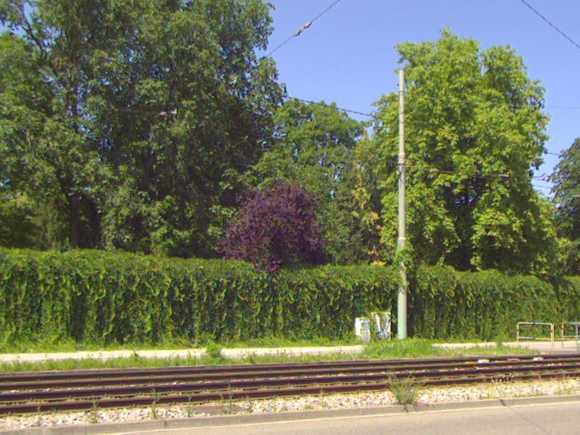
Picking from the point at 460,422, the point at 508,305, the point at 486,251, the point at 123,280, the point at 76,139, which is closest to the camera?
the point at 460,422

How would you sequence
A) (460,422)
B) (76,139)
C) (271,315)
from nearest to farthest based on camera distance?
(460,422)
(271,315)
(76,139)

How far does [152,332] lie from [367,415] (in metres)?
13.6

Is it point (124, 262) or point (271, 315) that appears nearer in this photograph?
point (124, 262)

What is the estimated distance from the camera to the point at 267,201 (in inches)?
979

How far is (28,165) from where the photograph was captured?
30.1 m

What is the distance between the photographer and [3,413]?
907 cm

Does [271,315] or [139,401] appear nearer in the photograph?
[139,401]

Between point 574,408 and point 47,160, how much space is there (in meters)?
24.4

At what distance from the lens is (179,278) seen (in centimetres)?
2229

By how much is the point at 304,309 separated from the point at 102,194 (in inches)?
383

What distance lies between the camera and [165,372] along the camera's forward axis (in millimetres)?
13961

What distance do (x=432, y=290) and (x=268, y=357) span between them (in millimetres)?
12518

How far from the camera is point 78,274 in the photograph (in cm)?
2053

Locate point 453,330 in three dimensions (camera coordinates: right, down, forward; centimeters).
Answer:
(700, 465, 2920)

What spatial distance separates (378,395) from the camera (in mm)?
10665

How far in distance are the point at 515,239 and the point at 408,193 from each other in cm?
679

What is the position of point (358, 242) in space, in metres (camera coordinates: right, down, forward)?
(4.43, 1.64, 45.03)

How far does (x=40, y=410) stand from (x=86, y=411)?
4.88 feet

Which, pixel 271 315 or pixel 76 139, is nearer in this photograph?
pixel 271 315

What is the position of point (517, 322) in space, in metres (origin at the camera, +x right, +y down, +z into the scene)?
(10.38, 4.60, 31.25)

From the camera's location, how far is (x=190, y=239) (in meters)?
33.9

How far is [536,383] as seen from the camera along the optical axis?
12790mm
